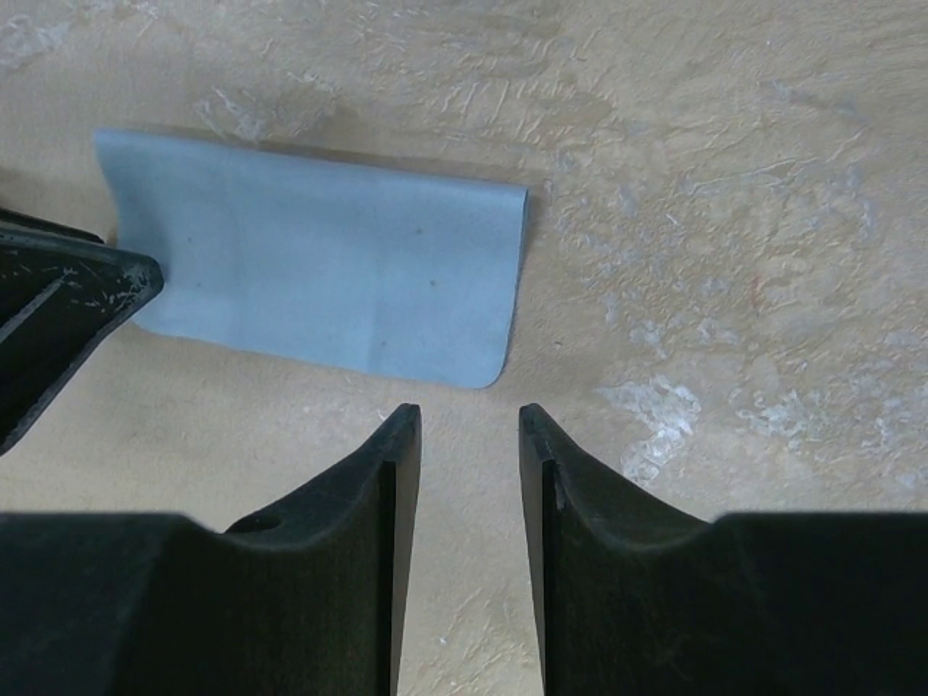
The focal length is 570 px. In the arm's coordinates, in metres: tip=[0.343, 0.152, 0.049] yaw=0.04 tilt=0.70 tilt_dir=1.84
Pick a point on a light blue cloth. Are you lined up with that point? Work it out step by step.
Light blue cloth: pixel (366, 268)
Going straight down, the gripper lands at: (490, 381)
Error right in the picture: about -0.040 m
Error up in the picture: about 0.037 m
Picture right, in the arm's axes = (cos(yaw), sin(yaw)) = (cos(0.04), sin(0.04)) = (0.999, 0.040)
Picture up, in the arm's axes = (-sin(yaw), cos(yaw)) = (-0.040, 0.999)
Move = error right * picture right + error up * picture up = -0.040 * (0.999, 0.040) + 0.037 * (-0.040, 0.999) = (-0.041, 0.035) m
Goal = tip + move = (0.343, 0.152) + (-0.041, 0.035) = (0.302, 0.187) m
Length of the move = sqrt((-0.041)^2 + 0.035^2) = 0.054 m
Lined up (within 0.02 m)? 0.054 >= 0.02, so no
